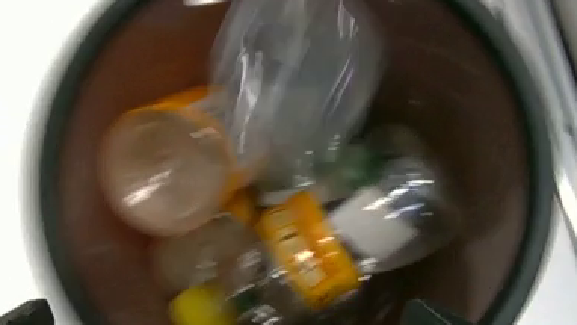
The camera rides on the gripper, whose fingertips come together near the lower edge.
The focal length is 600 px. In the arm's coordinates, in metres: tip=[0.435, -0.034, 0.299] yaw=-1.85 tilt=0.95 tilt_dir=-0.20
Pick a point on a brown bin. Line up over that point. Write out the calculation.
Brown bin: pixel (458, 83)
Spot straight below the gripper: (260, 297)
Gap right in the picture ≈ 0.087 m
Gap up in the picture ≈ 0.088 m
Picture right, in the arm's axes = (cos(yaw), sin(yaw)) = (cos(-1.85), sin(-1.85)) = (-0.276, -0.961)
Picture up, in the arm's axes = (-sin(yaw), cos(yaw)) = (0.961, -0.276)
Move = gap right × picture right + gap up × picture up = 0.087 × (-0.276, -0.961) + 0.088 × (0.961, -0.276) = (0.061, -0.108) m
Goal = tip + move = (0.435, -0.034) + (0.061, -0.108) = (0.496, -0.142) m
Length of the move = √(0.061² + (-0.108)²) = 0.124 m
Lined up to begin with (within 0.02 m)? 0.124 ≥ 0.02, so no
